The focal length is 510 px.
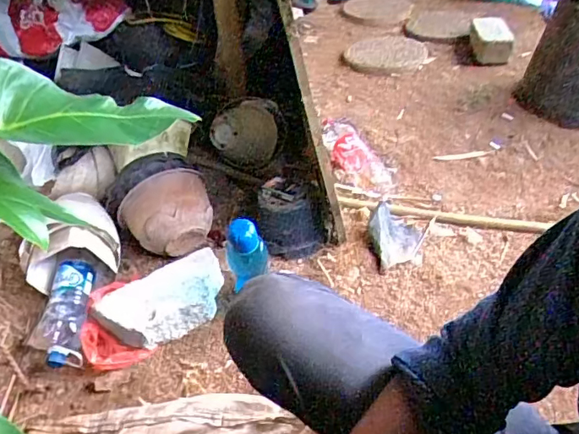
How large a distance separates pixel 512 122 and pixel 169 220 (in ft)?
3.082

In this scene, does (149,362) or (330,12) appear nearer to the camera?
(149,362)

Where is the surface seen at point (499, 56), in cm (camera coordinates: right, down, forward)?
(65.6, -50.2, 158.4)

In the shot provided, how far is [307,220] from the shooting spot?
1108 millimetres

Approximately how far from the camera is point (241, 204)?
1.406 m

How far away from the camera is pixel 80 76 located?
154.3 centimetres

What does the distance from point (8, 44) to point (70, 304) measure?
1056 millimetres

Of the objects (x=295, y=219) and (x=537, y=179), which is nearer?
(x=295, y=219)

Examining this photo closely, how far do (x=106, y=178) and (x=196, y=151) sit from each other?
24.6cm

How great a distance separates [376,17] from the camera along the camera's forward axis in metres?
1.902

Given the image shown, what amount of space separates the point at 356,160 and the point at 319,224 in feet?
0.962

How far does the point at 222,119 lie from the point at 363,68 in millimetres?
603

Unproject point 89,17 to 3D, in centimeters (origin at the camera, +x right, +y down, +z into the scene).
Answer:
(-66.5, -66.4, 168.1)

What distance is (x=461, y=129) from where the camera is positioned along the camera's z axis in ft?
4.568

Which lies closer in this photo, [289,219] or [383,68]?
[289,219]

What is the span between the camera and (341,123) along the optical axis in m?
1.391

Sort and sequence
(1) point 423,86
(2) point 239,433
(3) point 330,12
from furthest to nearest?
(3) point 330,12
(1) point 423,86
(2) point 239,433

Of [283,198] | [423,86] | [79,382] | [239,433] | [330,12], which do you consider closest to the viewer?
[239,433]

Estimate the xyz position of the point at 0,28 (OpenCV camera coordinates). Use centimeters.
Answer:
(-90.3, -59.0, 158.2)

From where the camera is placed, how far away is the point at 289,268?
1.125 meters

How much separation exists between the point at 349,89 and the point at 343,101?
0.044 m

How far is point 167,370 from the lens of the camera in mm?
970

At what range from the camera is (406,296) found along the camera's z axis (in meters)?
1.050
